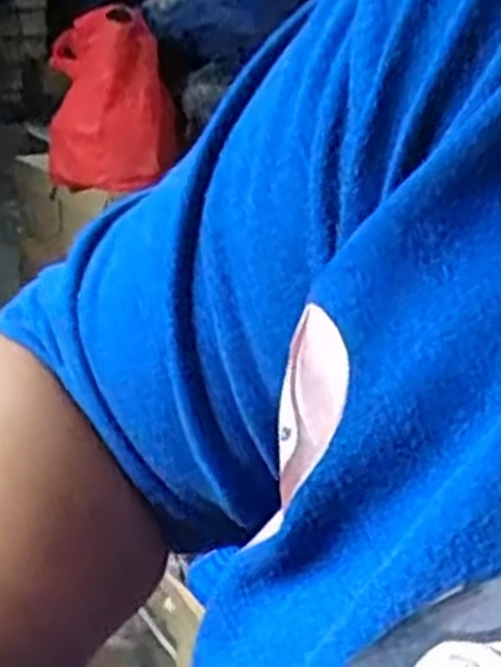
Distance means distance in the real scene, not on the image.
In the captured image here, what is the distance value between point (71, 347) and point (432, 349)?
0.136 metres

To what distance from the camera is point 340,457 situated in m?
0.188

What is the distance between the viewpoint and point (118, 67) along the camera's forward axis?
1.054m

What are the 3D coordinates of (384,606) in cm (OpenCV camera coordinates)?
(2.2, 4.6, 16.1)

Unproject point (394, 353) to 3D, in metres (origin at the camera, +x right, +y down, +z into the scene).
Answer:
(0.028, 0.004, 0.190)

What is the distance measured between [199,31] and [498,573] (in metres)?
1.075

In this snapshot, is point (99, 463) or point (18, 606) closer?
point (18, 606)

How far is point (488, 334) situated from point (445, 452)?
0.076 feet

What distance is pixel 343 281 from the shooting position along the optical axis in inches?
7.77

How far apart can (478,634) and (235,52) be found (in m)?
1.090

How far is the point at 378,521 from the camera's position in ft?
0.614

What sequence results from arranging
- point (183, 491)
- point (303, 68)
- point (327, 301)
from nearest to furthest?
1. point (327, 301)
2. point (303, 68)
3. point (183, 491)

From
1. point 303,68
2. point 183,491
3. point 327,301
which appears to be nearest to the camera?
point 327,301

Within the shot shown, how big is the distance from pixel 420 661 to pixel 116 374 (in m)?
0.146

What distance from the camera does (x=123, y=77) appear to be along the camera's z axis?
1062 mm

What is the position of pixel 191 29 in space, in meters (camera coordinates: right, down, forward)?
(-0.071, -0.352, 1.151)

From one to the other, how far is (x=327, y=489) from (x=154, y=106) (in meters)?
0.963

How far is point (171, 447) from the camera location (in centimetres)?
27.2

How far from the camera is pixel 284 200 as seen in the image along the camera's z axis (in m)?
0.231

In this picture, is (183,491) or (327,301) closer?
(327,301)

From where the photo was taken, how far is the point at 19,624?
9.95 inches

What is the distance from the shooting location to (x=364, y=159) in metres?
0.209
